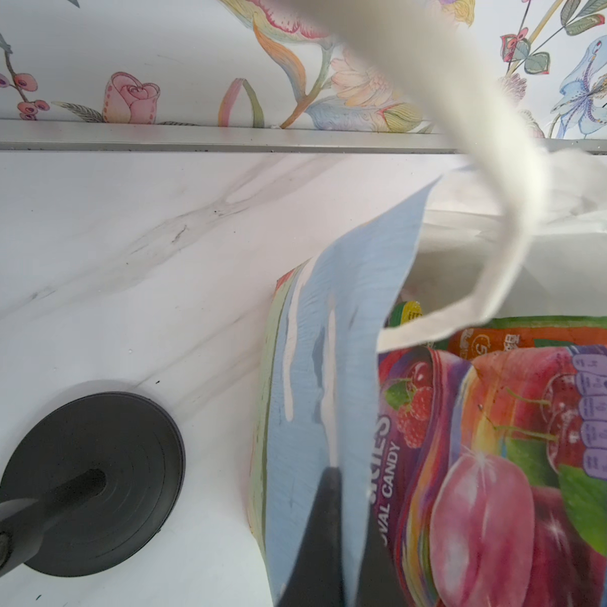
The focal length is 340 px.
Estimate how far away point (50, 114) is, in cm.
32.1
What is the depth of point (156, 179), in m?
0.33
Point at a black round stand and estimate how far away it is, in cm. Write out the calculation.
Location: (109, 439)
Edges: (63, 406), (128, 557)
Span in pixels = sqrt((128 - 63)^2 + (557 - 406)^2) = 164 px
Physical span: about 11.4 cm
Distance from the camera = focal length * physical span / span in pixels = 340 * 11.4 / 164 = 23.6 cm
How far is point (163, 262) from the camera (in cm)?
31.0
